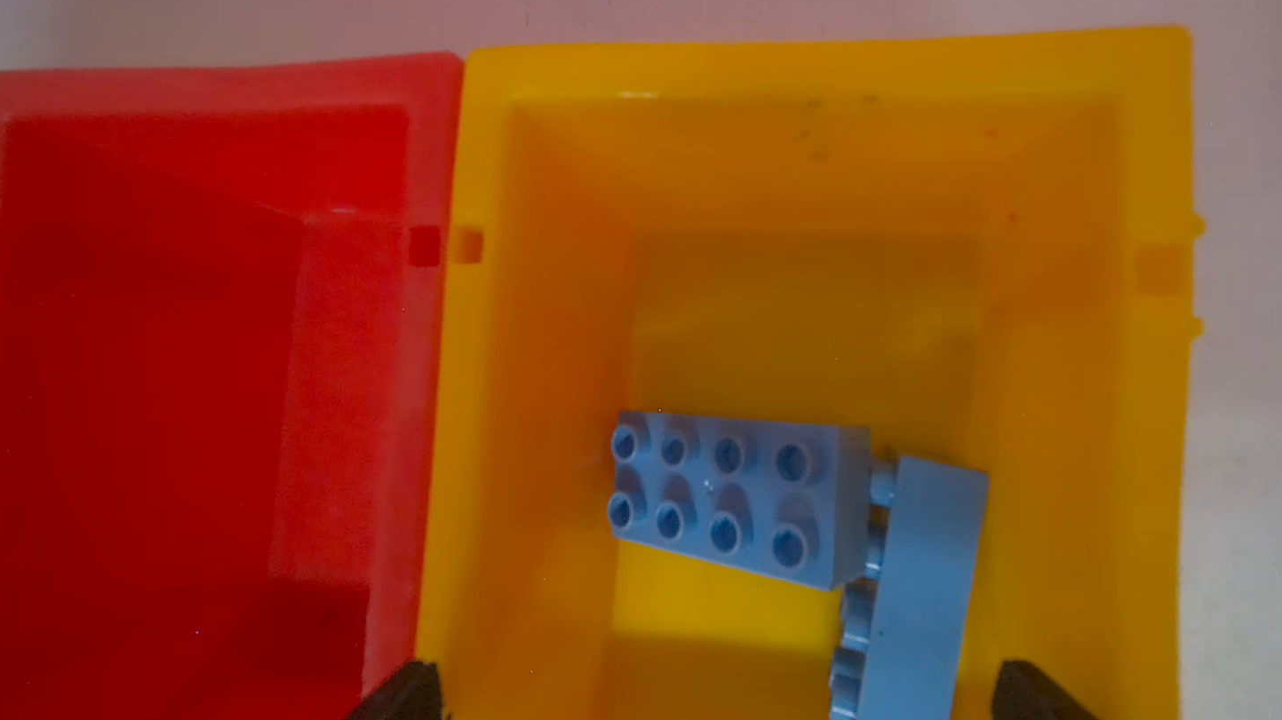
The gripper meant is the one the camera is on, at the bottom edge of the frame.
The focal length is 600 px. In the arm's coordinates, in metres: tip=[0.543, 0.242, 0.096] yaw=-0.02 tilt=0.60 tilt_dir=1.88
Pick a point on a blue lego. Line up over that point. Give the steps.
Blue lego: at (745, 495)
Where the gripper would land: (759, 571)
Error right in the picture ~ 0.001 m
Error up in the picture ~ 0.025 m
Picture right, in the arm's axes = (cos(yaw), sin(yaw)) = (cos(-0.02), sin(-0.02)) = (1.000, -0.020)
Picture up, in the arm's axes = (-sin(yaw), cos(yaw)) = (0.020, 1.000)
Move = error right * picture right + error up * picture up = 0.001 * (1.000, -0.020) + 0.025 * (0.020, 1.000) = (0.002, 0.025) m
Goal = tip + move = (0.543, 0.242) + (0.002, 0.025) = (0.545, 0.267) m
Distance to move = sqrt(0.002**2 + 0.025**2) = 0.025 m
Lined up to begin with (within 0.02 m)? 0.025 >= 0.02, so no
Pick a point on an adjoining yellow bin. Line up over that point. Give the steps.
Adjoining yellow bin: at (881, 236)
Where the gripper would land: (759, 571)
Error right in the picture ~ 0.035 m
Error up in the picture ~ 0.088 m
Picture right, in the arm's axes = (cos(yaw), sin(yaw)) = (cos(-0.02), sin(-0.02)) = (1.000, -0.020)
Picture up, in the arm's axes = (-sin(yaw), cos(yaw)) = (0.020, 1.000)
Move = error right * picture right + error up * picture up = 0.035 * (1.000, -0.020) + 0.088 * (0.020, 1.000) = (0.037, 0.087) m
Goal = tip + move = (0.543, 0.242) + (0.037, 0.087) = (0.580, 0.329) m
Distance to move = sqrt(0.037**2 + 0.087**2) = 0.095 m
Lined up to begin with (within 0.02 m)? 0.095 >= 0.02, so no
